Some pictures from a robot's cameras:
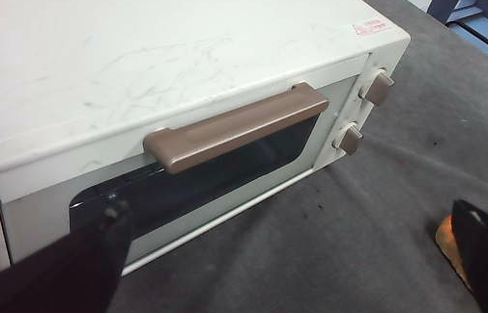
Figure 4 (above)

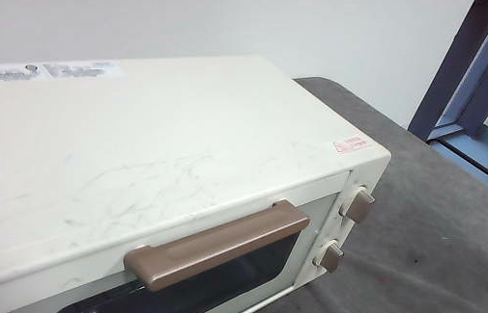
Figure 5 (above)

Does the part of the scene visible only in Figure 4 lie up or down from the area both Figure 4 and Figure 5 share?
down
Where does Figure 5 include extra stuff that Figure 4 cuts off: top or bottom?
top
